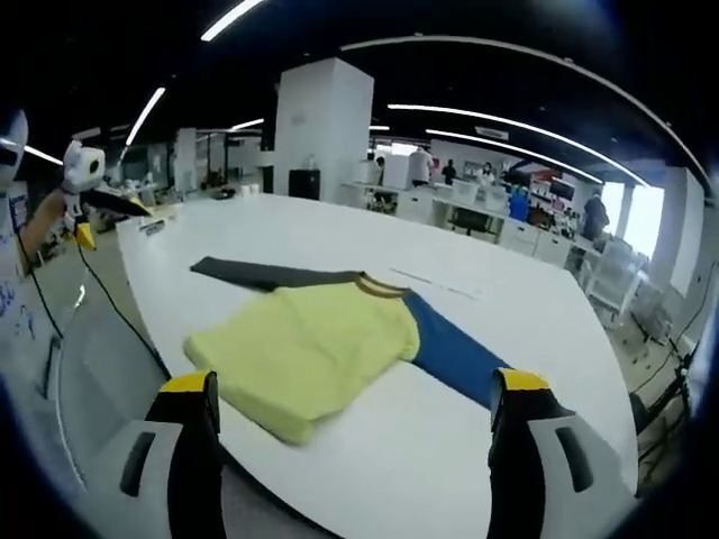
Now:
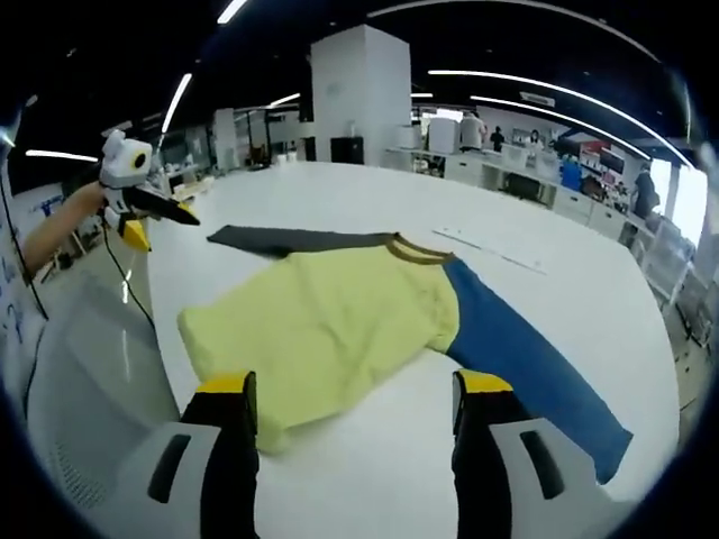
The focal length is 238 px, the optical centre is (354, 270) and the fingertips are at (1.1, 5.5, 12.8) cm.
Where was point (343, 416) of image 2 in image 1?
[343, 412]
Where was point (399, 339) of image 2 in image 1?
[376, 354]
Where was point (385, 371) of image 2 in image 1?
[370, 377]
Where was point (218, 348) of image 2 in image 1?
[227, 367]
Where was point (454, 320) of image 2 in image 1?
[415, 339]
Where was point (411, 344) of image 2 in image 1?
[385, 356]
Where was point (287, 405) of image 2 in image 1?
[303, 404]
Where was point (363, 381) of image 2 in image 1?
[355, 385]
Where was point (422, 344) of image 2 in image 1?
[394, 356]
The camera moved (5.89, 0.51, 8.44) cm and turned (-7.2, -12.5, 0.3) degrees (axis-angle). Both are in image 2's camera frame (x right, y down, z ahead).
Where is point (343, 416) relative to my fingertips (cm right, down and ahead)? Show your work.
Same point in image 1: (343, 412)
Lens distortion: large, but it has little effect on this depth
Corrected for the turn = (343, 412) rotated by (7.2, 12.5, -0.3) degrees = (395, 376)
Disparity in x = 395 - 343 = 52 px
Pixels from centre = 395 - 354 = 41 px
Depth = (focal length * move right - pixels from centre * move ahead) / disparity = (238 * 5.89 - 41 * 8.44) / 52 = (1401.82 - 346.04) / 52 = 1055.78 / 52 = 20.3 cm
Right of the camera ~ -1.1 cm
Down from the camera ~ 14.4 cm
Offset = (right, down, depth) - fingertips = (-1.1, 14.4, 20.3) - (1.1, 5.5, 12.8) = (-2.2, 8.9, 7.5) cm
Is that point where the fingertips would close? no
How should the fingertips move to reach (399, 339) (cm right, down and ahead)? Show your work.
Same point in image 1: (376, 354)
Lens distortion: small
Corrected for the turn = (376, 354) rotated by (7.2, 12.5, -0.3) degrees = (429, 324)
Disparity in x = 429 - 399 = 30 px
Pixels from centre = 429 - 354 = 75 px
Depth = (focal length * move right - pixels from centre * move ahead) / disparity = (238 * 5.89 - 75 * 8.44) / 30 = (1401.82 - 633) / 30 = 768.82 / 30 = 25.6 cm
Right of the camera ~ 5.0 cm
Down from the camera ~ 7.8 cm
Offset = (right, down, depth) - fingertips = (5.0, 7.8, 25.6) - (1.1, 5.5, 12.8) = (3.9, 2.3, 12.8) cm
Is that point where the fingertips would close? no
